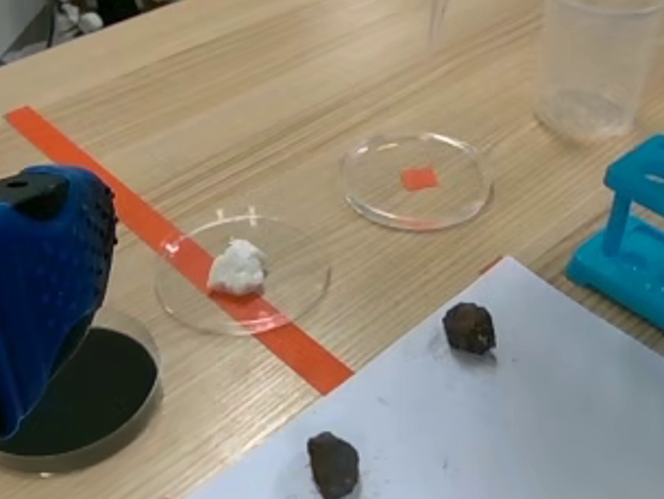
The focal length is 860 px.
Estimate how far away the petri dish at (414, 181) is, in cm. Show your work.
Actual size ≈ 9.0 cm
Opposite edges: (342, 181), (490, 181)
Size in the image = 490 - 342 = 148 px
Depth = focal length · actual size / size in the image = 860 · 9.0 / 148 = 52.3 cm
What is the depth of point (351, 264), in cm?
46.2
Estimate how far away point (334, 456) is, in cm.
33.9
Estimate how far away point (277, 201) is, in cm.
50.3
